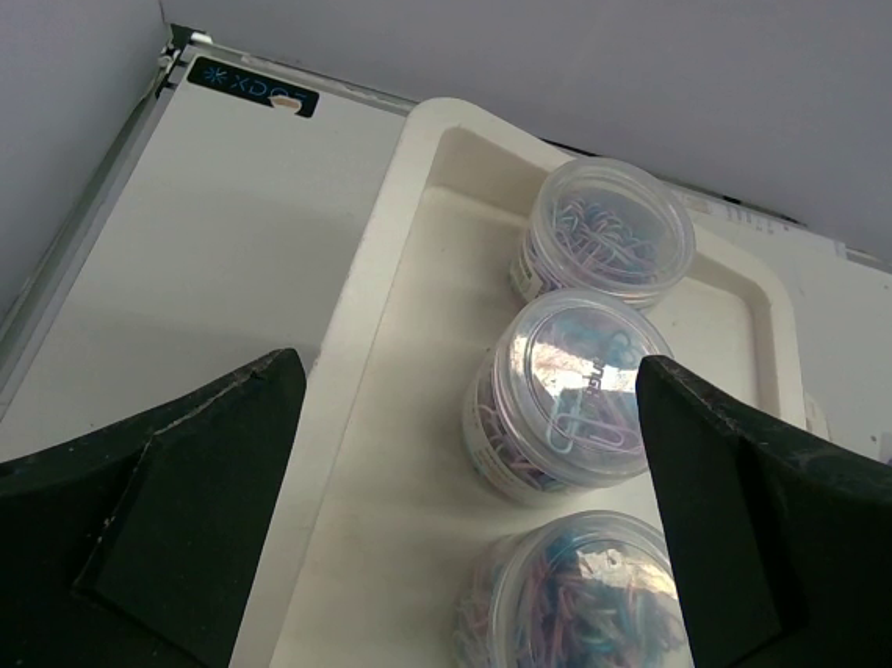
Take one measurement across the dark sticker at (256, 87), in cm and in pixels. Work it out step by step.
Actual size ~ 11.1 cm
Endpoints: (192, 68), (314, 105)
Size in pixels = sqrt((314 - 192)**2 + (105 - 68)**2) = 127 px
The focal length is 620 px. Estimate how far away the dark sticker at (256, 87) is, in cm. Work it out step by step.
Distance from the camera = focal length * actual size / size in pixels = 620 * 11.1 / 127 = 54.2 cm
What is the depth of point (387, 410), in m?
0.205
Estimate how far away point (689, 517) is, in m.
0.112
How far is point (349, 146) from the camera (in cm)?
55.8
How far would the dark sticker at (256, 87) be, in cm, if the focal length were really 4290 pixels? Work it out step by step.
Distance from the camera = focal length * actual size / size in pixels = 4290 * 11.1 / 127 = 375.0 cm
